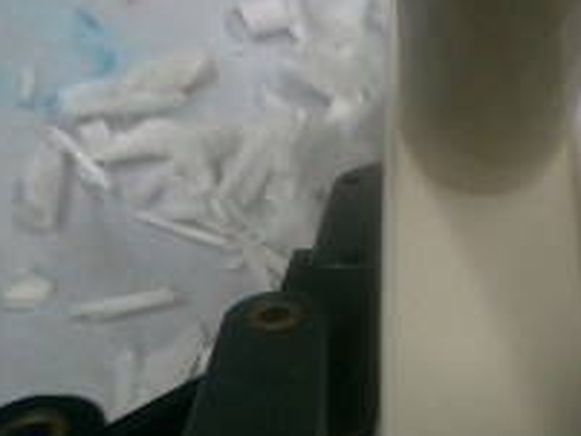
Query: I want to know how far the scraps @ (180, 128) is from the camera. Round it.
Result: 7 in.
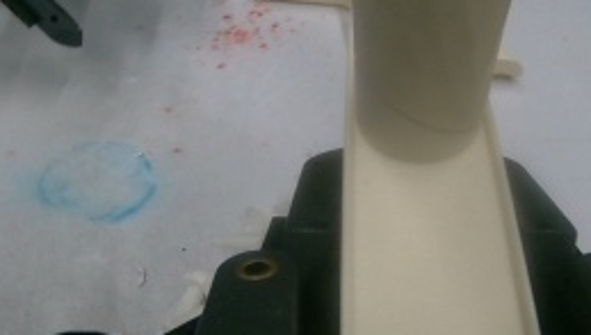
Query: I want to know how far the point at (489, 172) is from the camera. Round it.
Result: 3 in.
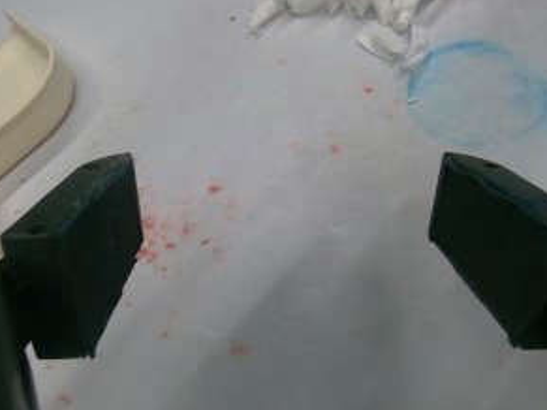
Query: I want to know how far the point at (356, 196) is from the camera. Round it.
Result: 5 in.
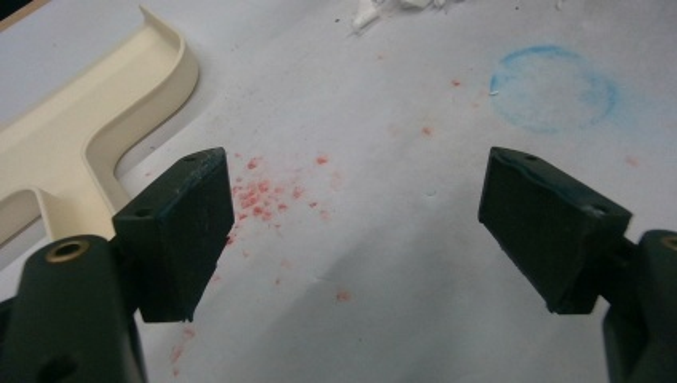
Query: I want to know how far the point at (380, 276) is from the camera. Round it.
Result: 5 in.
